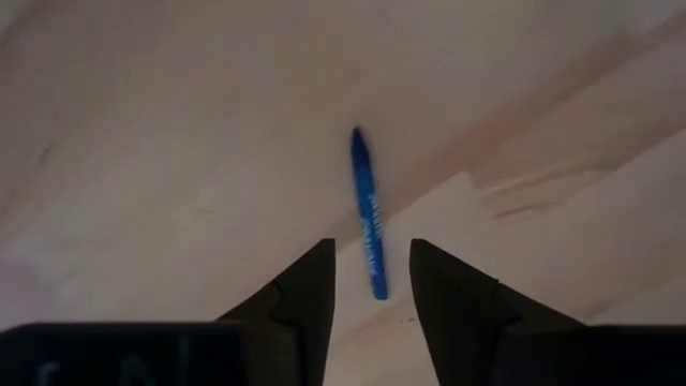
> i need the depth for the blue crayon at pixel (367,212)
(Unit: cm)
roughly 15.4 cm
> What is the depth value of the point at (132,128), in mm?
roughly 126 mm
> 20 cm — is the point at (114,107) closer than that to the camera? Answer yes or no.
yes
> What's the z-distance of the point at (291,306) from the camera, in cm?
roughly 6.4 cm
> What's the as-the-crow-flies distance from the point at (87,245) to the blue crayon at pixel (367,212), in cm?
roughly 12.1 cm
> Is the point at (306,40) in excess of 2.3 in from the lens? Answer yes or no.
yes
